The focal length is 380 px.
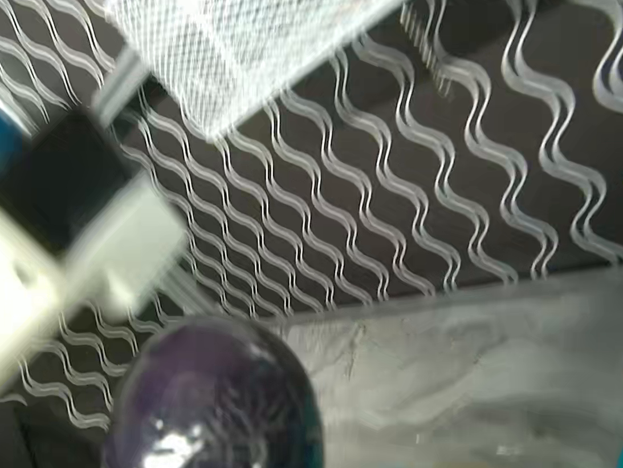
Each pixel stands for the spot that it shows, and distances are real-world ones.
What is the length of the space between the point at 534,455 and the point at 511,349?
90 millimetres

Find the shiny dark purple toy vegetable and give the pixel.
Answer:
(212, 436)

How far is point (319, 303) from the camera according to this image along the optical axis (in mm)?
600

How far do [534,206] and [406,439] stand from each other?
231mm

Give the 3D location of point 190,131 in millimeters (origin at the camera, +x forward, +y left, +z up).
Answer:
(461, 153, 119)

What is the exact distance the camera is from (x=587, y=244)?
42.2 centimetres

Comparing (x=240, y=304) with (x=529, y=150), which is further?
(x=240, y=304)

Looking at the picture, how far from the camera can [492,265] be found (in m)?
0.466

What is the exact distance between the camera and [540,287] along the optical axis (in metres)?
0.433

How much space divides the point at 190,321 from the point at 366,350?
1.436 feet

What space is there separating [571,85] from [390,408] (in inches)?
11.43

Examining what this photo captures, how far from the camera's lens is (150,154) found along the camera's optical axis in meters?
0.506

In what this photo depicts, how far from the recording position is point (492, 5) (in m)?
0.326

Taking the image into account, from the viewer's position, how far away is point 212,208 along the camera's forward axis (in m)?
0.540

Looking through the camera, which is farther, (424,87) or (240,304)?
(240,304)

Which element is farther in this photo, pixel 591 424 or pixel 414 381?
pixel 414 381

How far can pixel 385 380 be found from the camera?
0.431m

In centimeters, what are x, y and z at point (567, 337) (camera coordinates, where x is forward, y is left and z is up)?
(37.5, -20.1, -8.2)
